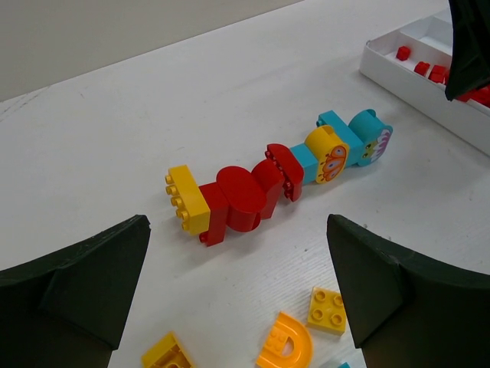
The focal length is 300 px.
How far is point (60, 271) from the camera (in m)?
0.082
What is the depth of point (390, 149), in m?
0.379
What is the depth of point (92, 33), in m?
0.491
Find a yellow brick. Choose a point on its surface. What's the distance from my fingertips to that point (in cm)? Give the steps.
Where the fingertips would meet: at (235, 221), depth ≈ 14.9 cm
Yellow brick: at (193, 208), depth ≈ 26.7 cm
Ahead = object depth - fingertip depth = 26.7 - 14.9 = 11.8 cm
Right of the fingertips ≈ -4.2 cm
Down from the fingertips ≈ 0.2 cm
Total distance = sqrt(ahead^2 + right^2 + down^2) = sqrt(11.8^2 + (-4.2)^2 + 0.2^2) = 12.5 cm
